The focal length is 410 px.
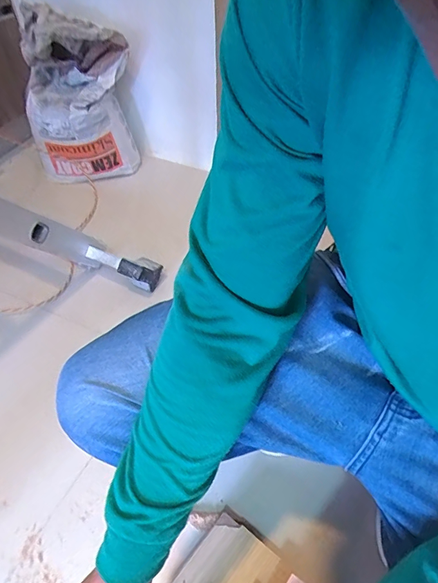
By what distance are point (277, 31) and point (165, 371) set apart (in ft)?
0.809

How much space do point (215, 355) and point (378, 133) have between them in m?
0.195

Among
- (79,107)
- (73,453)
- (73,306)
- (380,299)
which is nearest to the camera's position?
(380,299)

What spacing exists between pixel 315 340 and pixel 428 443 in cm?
13.0

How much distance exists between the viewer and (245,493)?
23.25 inches

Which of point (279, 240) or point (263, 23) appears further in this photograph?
point (279, 240)

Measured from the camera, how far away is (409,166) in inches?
9.29

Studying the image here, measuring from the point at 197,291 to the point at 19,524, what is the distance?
481mm

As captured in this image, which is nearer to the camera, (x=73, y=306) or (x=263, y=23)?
(x=263, y=23)

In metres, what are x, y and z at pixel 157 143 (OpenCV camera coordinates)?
(-0.161, -0.388, 1.091)

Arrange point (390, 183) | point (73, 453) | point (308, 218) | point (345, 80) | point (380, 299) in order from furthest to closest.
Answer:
point (73, 453) → point (380, 299) → point (308, 218) → point (390, 183) → point (345, 80)

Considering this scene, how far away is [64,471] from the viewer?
61.3 cm

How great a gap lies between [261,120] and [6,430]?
0.621m

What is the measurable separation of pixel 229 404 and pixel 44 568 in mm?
418

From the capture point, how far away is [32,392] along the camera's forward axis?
2.239 ft

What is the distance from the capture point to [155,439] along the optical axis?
1.094 ft

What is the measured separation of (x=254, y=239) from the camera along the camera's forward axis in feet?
0.960

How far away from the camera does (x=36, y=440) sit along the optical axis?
63.8cm

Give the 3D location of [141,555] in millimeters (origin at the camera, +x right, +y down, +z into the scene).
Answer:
(-63, 212, 319)

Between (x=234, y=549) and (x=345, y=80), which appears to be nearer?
(x=345, y=80)

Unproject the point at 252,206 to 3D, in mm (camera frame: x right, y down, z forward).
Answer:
(23, -58, 286)

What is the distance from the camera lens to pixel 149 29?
994 mm

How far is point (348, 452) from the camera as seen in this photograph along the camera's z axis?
0.350 metres
